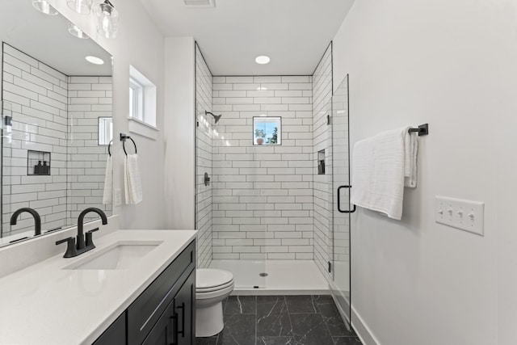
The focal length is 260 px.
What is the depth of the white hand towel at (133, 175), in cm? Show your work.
Edge pixels: (130, 154), (134, 204)
Physical size: about 34.3 cm
Size in the image = sqrt((134 - 130)^2 + (204 - 154)^2) = 50 px
Distance from the camera = focal length * physical size / size in the image = 260 * 34.3 / 50 = 178.4 cm
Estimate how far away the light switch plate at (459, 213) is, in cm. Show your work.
Edge pixels: (435, 211), (483, 219)
Physical size: about 18.9 cm
Size in the image = sqrt((483 - 435)^2 + (219 - 211)^2) = 49 px
Distance from the camera = focal length * physical size / size in the image = 260 * 18.9 / 49 = 100.3 cm
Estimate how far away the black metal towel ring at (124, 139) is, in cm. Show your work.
Edge pixels: (120, 133), (127, 154)
Physical size: about 15.5 cm
Size in the image = sqrt((127 - 120)^2 + (154 - 133)^2) = 22 px
Distance from the camera = focal length * physical size / size in the image = 260 * 15.5 / 22 = 183.2 cm
